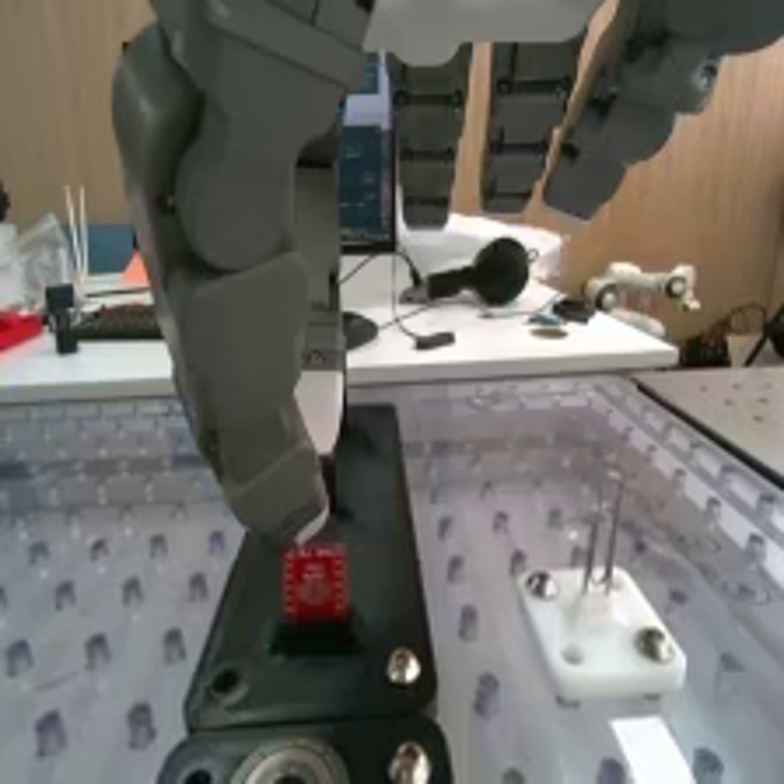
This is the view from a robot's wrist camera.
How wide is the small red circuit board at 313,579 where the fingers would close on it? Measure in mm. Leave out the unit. 18
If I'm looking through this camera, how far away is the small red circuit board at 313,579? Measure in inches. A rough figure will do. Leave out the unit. 6
